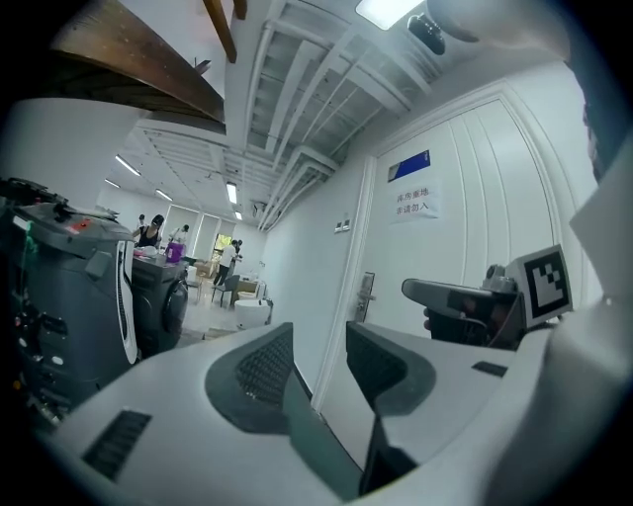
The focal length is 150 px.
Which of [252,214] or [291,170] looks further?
[252,214]

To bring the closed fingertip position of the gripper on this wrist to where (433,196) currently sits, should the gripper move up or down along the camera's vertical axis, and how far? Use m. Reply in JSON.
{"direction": "up", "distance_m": 0.308}

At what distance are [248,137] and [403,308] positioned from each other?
2.290 metres

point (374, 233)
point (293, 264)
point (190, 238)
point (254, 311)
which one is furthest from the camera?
point (190, 238)

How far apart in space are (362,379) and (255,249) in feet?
15.610

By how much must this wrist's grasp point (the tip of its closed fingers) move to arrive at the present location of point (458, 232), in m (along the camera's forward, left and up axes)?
(0.345, -0.530, 0.124)

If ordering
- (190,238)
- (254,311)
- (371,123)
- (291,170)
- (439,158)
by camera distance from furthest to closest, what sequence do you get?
(190,238) > (254,311) > (291,170) > (371,123) > (439,158)

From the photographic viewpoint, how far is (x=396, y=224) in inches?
29.38

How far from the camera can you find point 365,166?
1.069 metres

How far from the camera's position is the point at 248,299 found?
2634 mm

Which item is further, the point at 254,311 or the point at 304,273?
the point at 254,311

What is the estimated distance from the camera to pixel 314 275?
145.1 cm

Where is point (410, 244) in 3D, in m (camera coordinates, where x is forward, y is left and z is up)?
(0.644, -0.432, 0.030)

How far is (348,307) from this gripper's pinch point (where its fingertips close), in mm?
869

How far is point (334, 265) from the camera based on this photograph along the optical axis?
3.849 feet

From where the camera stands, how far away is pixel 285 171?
1.779 m

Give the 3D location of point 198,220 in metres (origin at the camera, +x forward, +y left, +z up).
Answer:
(3.776, 3.687, 0.917)

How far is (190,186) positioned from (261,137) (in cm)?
287.7

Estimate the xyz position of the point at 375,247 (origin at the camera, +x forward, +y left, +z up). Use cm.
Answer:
(84.8, -32.8, 2.0)

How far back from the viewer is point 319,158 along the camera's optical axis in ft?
4.750

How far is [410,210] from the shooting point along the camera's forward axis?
67.7cm

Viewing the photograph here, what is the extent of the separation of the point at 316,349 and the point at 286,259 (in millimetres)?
1654

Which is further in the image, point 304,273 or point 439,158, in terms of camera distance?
point 304,273

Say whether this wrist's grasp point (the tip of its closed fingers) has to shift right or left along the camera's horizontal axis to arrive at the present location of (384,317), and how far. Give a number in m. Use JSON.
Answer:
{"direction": "right", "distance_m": 0.309}

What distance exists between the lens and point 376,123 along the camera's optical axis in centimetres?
110.9

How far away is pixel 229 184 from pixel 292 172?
150.6cm

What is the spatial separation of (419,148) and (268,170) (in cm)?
230.5
